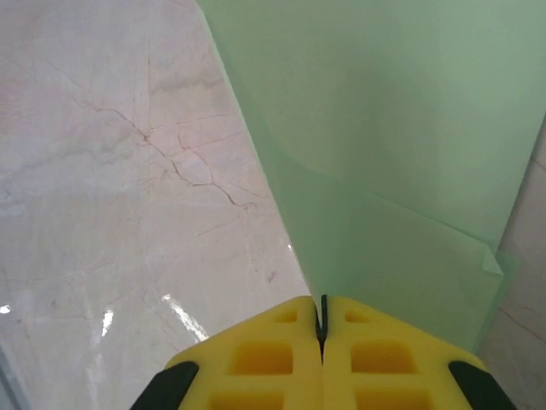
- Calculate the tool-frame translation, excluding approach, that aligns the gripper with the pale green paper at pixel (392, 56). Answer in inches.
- 0.7 in right / 2.1 in up
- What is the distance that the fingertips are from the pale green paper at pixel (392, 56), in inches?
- roughly 2.6 in
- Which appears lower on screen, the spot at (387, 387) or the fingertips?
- the spot at (387, 387)
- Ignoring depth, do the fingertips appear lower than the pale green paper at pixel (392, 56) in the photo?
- yes
